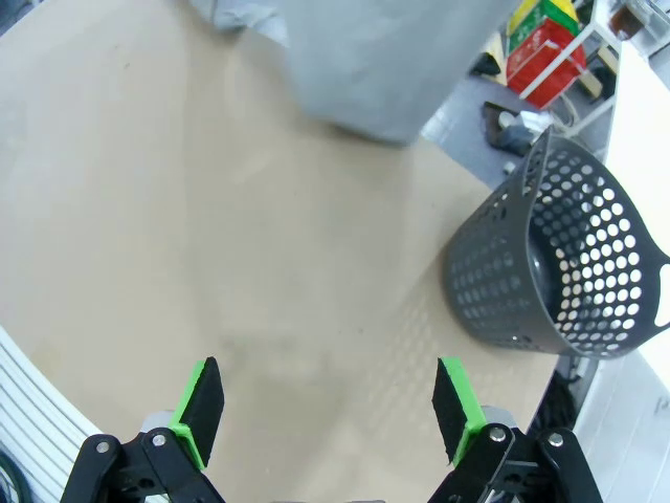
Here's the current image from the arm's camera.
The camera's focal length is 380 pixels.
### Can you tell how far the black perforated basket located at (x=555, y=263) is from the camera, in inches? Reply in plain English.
About 21.0 inches from the camera.

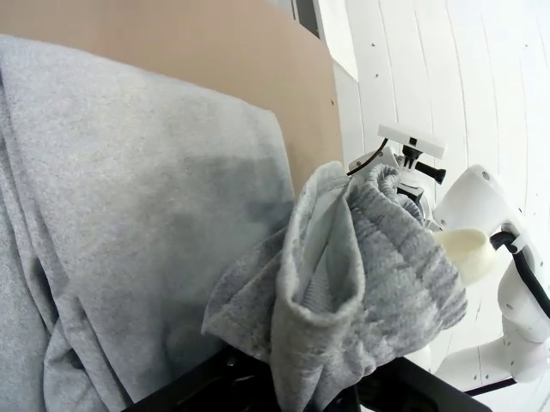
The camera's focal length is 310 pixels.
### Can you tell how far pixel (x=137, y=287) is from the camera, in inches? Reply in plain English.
About 6.0 inches from the camera.

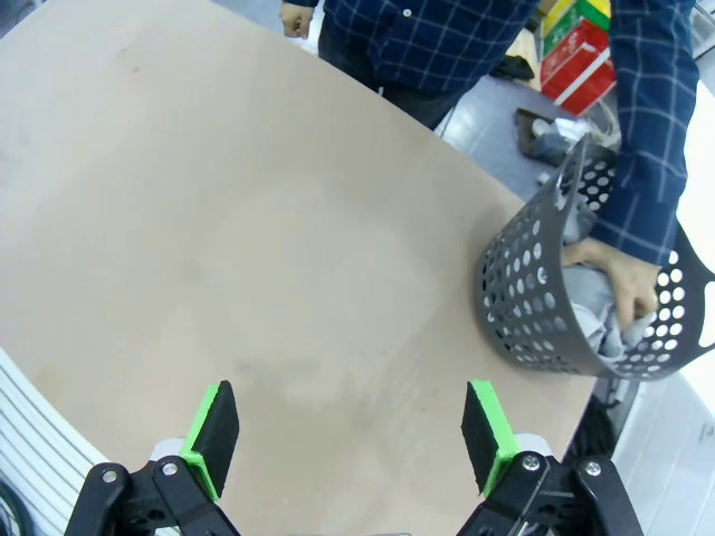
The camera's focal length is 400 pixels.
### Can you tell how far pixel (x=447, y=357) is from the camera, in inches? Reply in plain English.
About 18.9 inches from the camera.

